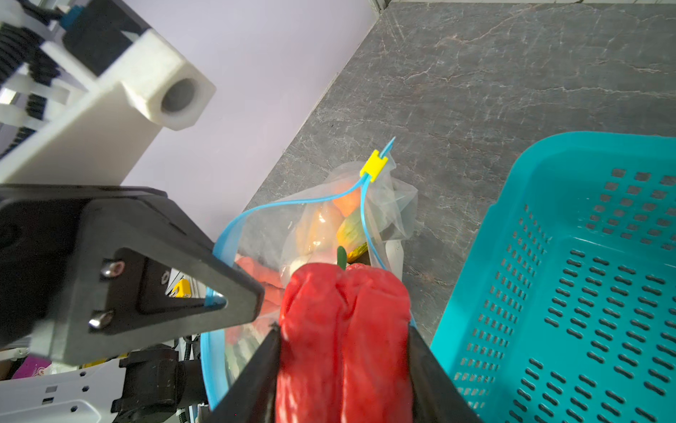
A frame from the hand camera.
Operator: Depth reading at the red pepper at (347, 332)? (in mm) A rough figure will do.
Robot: 88 mm
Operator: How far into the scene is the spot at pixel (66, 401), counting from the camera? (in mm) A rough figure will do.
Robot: 290 mm
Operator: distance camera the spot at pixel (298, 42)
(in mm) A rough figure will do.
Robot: 527 mm
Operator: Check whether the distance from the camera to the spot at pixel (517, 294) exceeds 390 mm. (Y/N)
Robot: N
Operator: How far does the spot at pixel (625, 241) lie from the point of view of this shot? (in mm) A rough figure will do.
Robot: 197 mm
